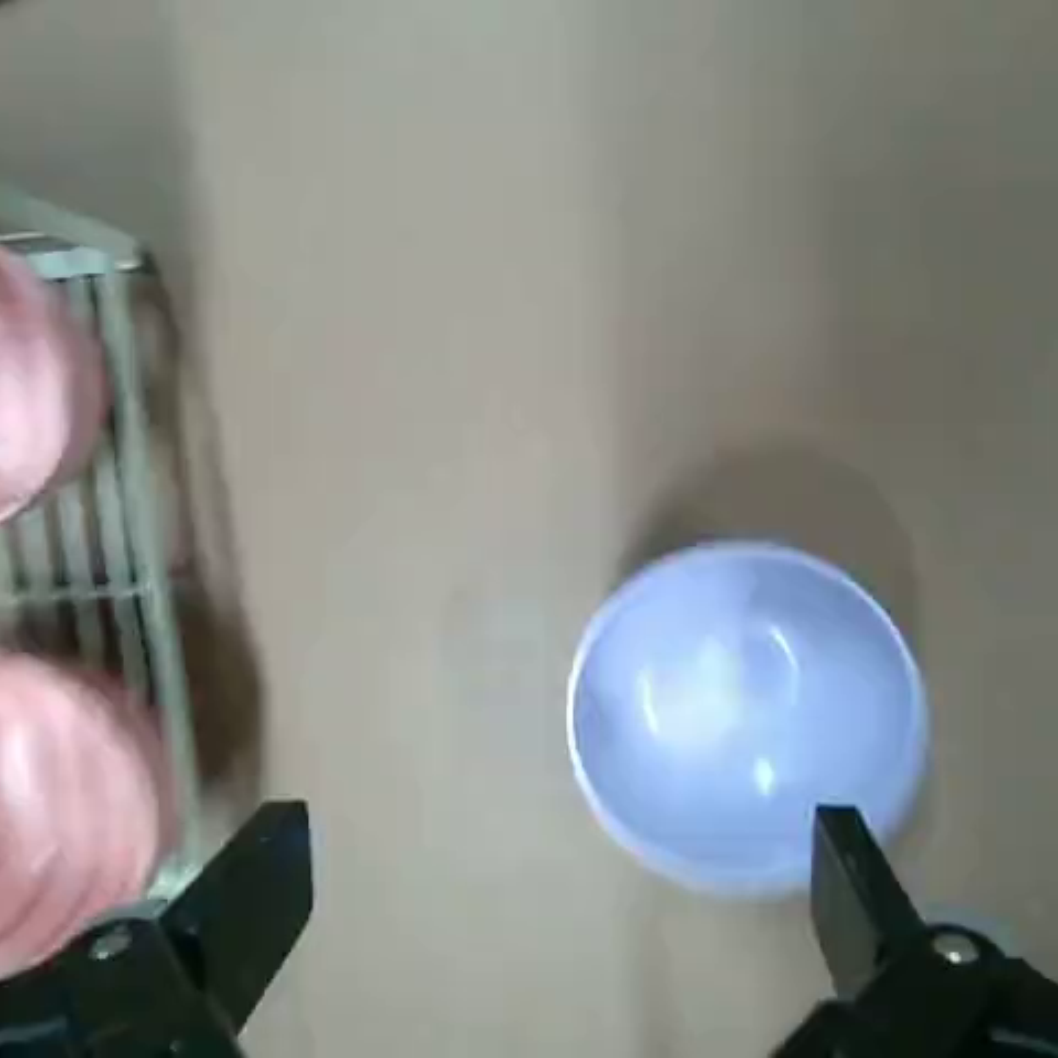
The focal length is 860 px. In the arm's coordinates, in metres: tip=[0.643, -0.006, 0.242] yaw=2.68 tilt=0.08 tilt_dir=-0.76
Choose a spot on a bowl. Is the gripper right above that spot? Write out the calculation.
Bowl: pixel (748, 693)
Going straight down, the gripper lands at: (642, 606)
Gap right in the image ≈ 0.046 m
Gap up in the image ≈ -0.031 m
Image right, in the arm's axes = (cos(yaw), sin(yaw)) = (cos(2.68), sin(2.68)) = (-0.895, 0.445)
Image up, in the arm's axes = (-sin(yaw), cos(yaw)) = (-0.445, -0.895)
Move = gap right * image right + gap up * image up = 0.046 * (-0.895, 0.445) + (-0.031) * (-0.445, -0.895) = (-0.027, 0.048) m
Target = tip + move = (0.643, -0.006) + (-0.027, 0.048) = (0.616, 0.042) m
Distance to move = sqrt((-0.027)^2 + 0.048^2) = 0.055 m
Lined up (within 0.02 m)? 0.055 >= 0.02, so no
